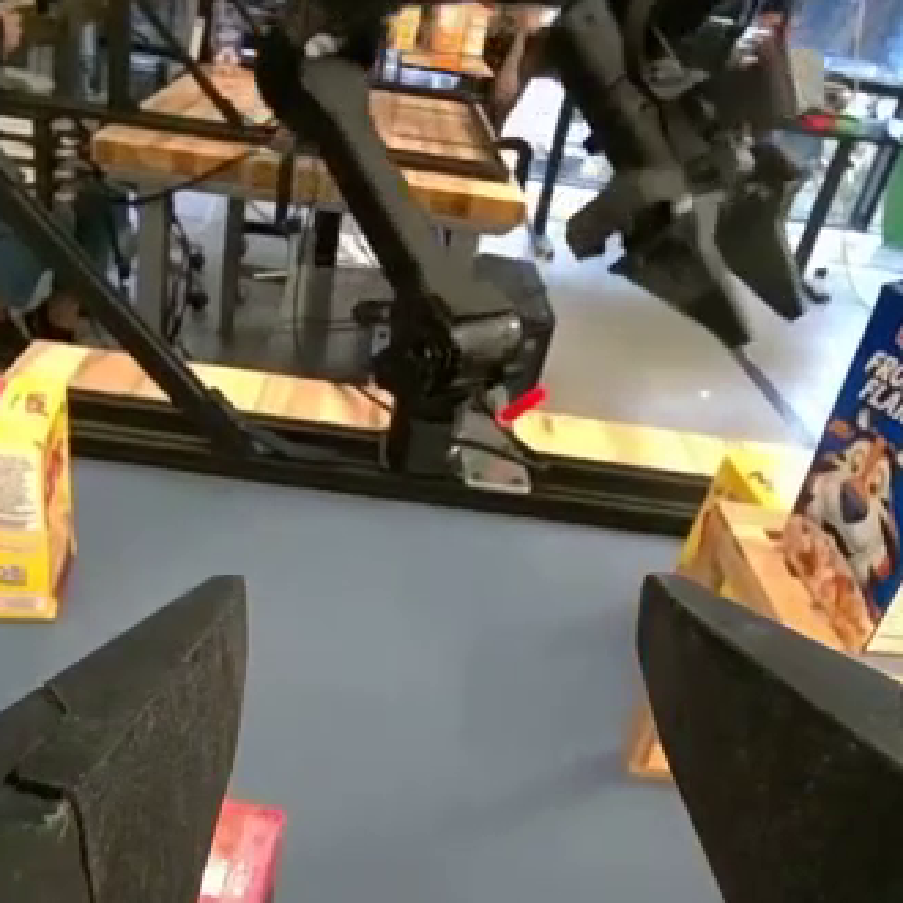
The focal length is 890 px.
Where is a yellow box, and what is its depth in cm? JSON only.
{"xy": [17, 430], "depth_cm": 46.0}
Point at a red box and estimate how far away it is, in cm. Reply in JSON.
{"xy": [236, 890], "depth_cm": 26.8}
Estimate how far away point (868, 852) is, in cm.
6.6
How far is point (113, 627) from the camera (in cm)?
52.6
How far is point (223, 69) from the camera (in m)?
2.173
